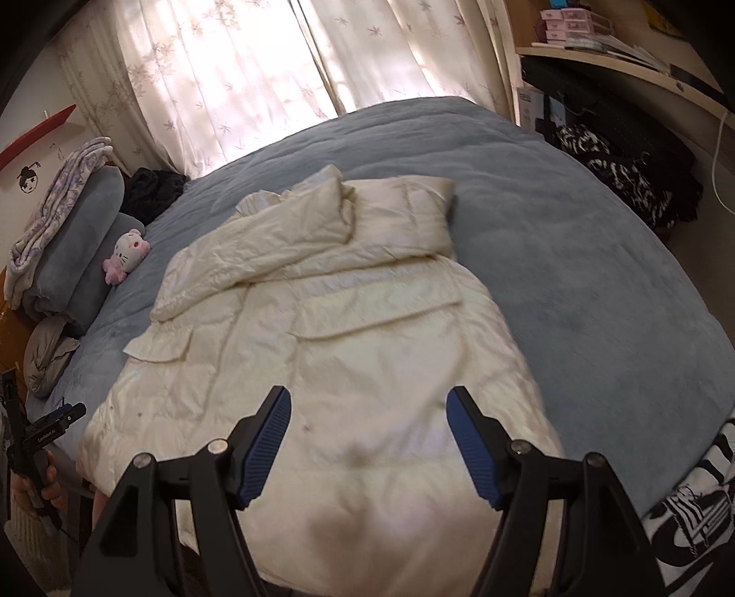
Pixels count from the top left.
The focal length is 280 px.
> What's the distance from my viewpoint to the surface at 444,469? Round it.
0.14 meters
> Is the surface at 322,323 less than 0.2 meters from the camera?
no
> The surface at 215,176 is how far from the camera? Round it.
1.07 meters
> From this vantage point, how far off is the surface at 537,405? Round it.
0.16 meters
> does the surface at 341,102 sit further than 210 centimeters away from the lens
no
